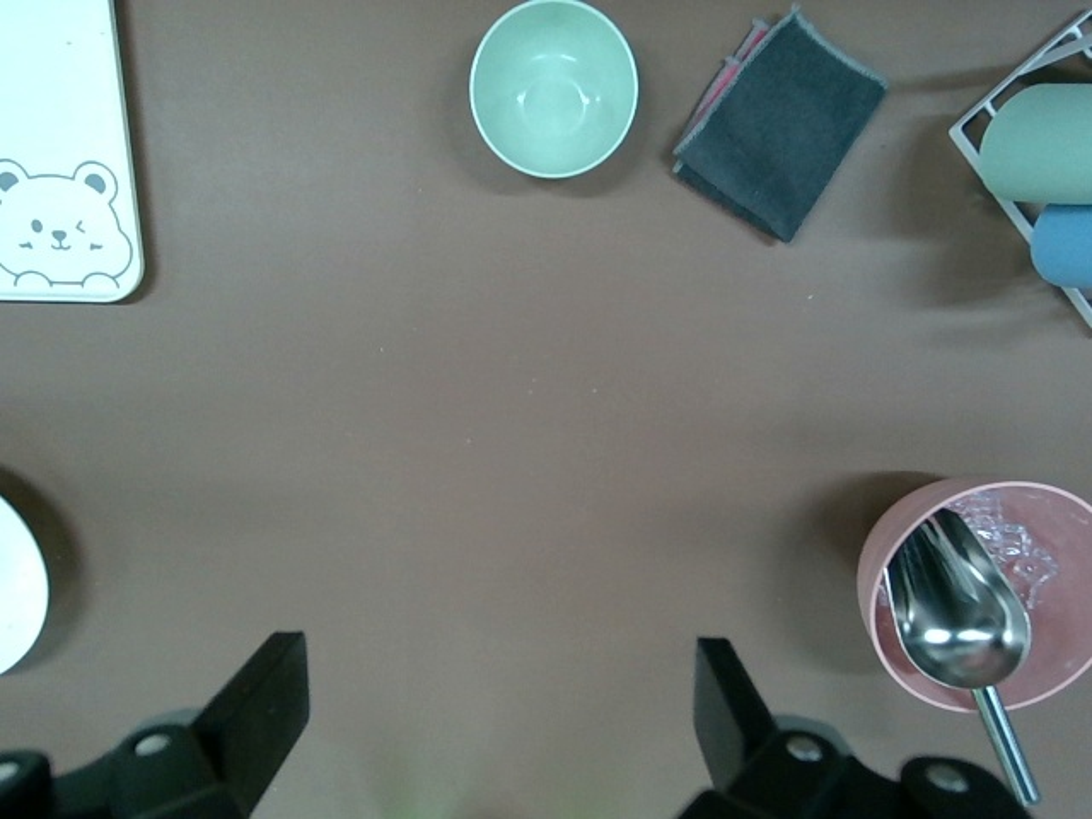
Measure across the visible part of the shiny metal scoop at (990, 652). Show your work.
True span ≈ 7.9 cm
Endpoints: (945, 685), (1029, 626)
Apparent span = sqrt((1029 - 945)^2 + (685 - 626)^2) = 103 px
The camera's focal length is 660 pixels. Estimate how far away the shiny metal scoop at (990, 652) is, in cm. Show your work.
Distance = focal length * true span / apparent span = 660 * 7.9 / 103 = 50.6 cm
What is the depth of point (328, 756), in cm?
63.9
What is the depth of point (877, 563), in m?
0.51
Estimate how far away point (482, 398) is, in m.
0.57
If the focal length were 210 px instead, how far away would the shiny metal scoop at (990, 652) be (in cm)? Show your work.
Distance = focal length * true span / apparent span = 210 * 7.9 / 103 = 16.1 cm
